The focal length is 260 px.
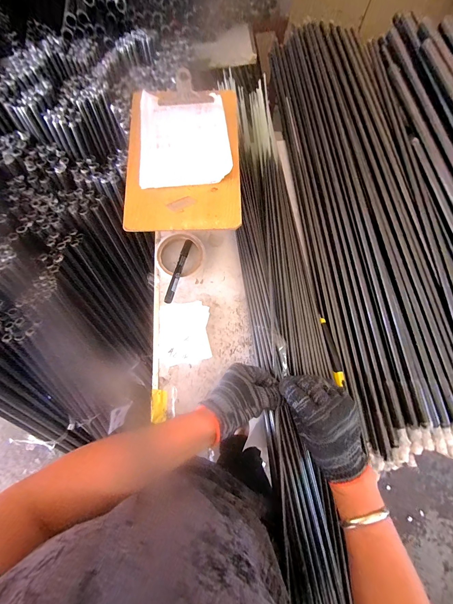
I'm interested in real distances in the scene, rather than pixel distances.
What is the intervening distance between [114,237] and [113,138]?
243 millimetres

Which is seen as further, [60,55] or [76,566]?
[60,55]

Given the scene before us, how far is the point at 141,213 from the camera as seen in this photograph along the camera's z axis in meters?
0.422

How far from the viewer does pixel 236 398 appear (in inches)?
13.59

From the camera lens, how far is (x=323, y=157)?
549 mm

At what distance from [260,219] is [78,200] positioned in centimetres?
48.0

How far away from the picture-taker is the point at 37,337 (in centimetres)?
59.9

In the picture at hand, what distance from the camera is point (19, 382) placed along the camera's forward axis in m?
0.635

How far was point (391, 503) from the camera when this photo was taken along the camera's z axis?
112.0 cm

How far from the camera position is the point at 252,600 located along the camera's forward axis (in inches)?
7.82

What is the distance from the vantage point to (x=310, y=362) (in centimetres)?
44.7

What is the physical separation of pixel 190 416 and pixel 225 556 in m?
0.137

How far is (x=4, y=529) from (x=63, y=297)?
19.63 inches

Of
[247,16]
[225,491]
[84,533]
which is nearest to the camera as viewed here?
[84,533]

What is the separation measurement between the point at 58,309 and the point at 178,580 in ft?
1.946

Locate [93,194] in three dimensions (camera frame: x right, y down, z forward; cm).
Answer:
(-33.9, -27.3, 66.4)

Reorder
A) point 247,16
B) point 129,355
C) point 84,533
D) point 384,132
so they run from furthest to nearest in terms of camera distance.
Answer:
point 129,355 > point 247,16 > point 384,132 > point 84,533

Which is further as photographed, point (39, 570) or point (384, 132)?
point (384, 132)

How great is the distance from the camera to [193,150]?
1.483ft

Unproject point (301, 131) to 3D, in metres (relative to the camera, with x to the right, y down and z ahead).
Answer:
(0.166, -0.376, 0.574)

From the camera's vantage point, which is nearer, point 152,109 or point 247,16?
point 152,109

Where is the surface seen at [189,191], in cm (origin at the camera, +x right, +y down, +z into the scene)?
(-6.3, -18.8, 44.3)

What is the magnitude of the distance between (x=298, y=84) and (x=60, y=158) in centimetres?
60.6
